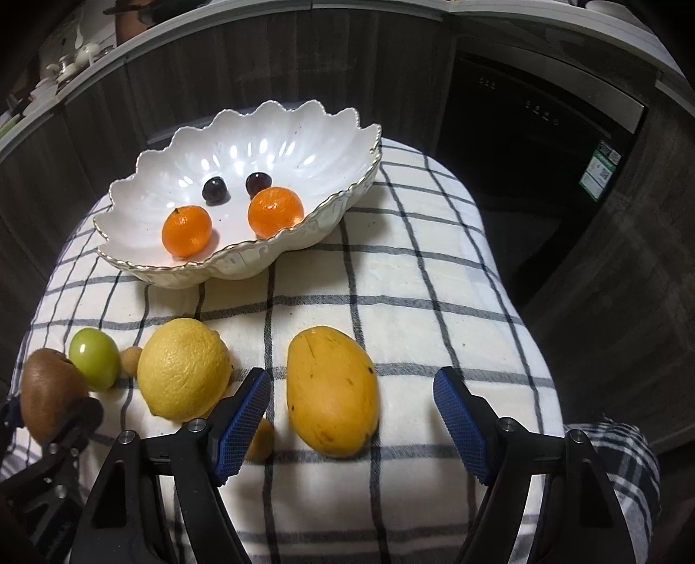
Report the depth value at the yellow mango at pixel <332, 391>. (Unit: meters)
0.123
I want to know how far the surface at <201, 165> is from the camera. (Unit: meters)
0.272
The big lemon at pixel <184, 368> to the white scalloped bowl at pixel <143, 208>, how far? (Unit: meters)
0.223
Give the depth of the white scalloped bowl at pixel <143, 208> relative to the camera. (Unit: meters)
0.216
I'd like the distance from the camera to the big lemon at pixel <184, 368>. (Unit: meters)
0.113
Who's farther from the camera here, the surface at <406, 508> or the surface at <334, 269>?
surface at <334, 269>
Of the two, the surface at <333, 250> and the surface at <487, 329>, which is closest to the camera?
surface at <487, 329>
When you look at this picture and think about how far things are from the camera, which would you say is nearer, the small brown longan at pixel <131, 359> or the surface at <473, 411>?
surface at <473, 411>
